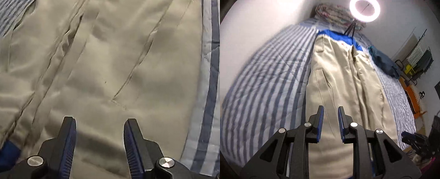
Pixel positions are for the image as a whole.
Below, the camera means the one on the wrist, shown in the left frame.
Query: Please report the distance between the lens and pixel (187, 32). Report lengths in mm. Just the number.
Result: 232
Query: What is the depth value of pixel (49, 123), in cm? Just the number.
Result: 21.4
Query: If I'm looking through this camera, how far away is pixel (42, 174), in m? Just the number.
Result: 0.075
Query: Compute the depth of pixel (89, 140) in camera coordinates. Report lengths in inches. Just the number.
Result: 7.7
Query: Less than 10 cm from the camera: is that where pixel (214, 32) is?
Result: Nope
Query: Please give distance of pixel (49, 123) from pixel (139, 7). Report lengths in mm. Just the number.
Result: 194
